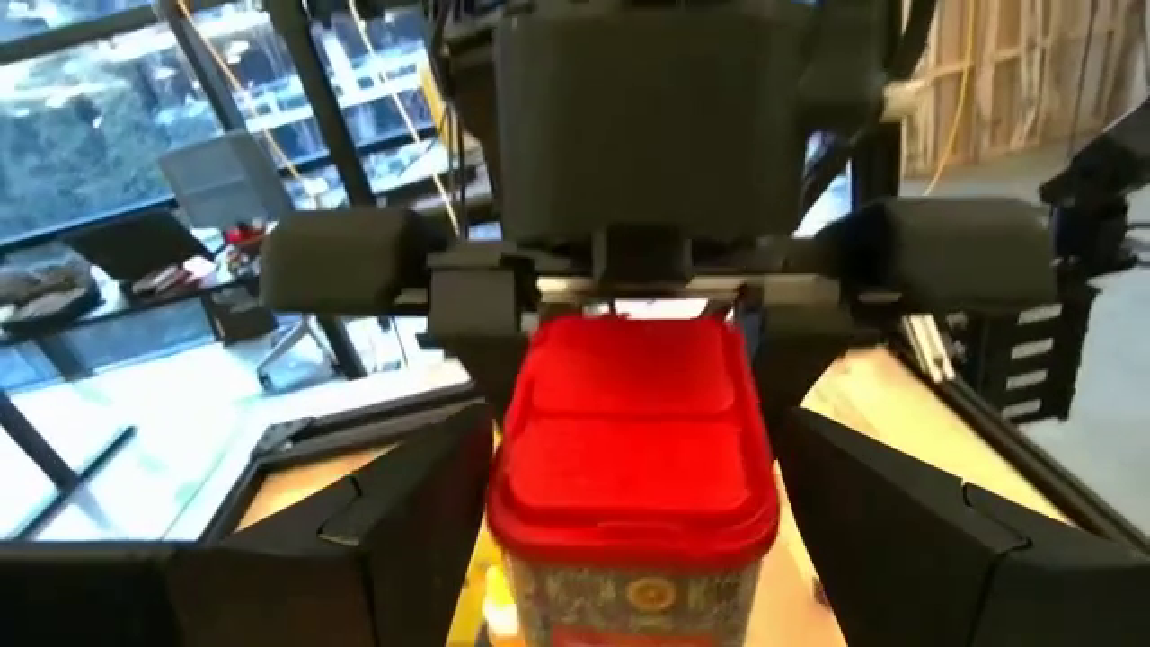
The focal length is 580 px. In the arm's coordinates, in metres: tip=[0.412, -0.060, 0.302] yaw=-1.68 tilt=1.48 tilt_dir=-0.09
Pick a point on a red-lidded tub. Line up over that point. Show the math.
Red-lidded tub: pixel (629, 450)
Where the gripper would land: (634, 430)
Error right in the image ≈ -0.001 m
Error up in the image ≈ -0.013 m
Image right, in the arm's axes = (cos(yaw), sin(yaw)) = (cos(-1.68), sin(-1.68)) = (-0.109, -0.994)
Image up, in the arm's axes = (-sin(yaw), cos(yaw)) = (0.994, -0.109)
Move = error right × image right + error up × image up = -0.001 × (-0.109, -0.994) + (-0.013) × (0.994, -0.109) = (-0.013, 0.002) m
Target = tip + move = (0.412, -0.060) + (-0.013, 0.002) = (0.399, -0.058) m
Length of the move = √((-0.013)² + 0.002²) = 0.013 m
Lined up before the move (within 0.02 m)? 0.013 < 0.02, so yes
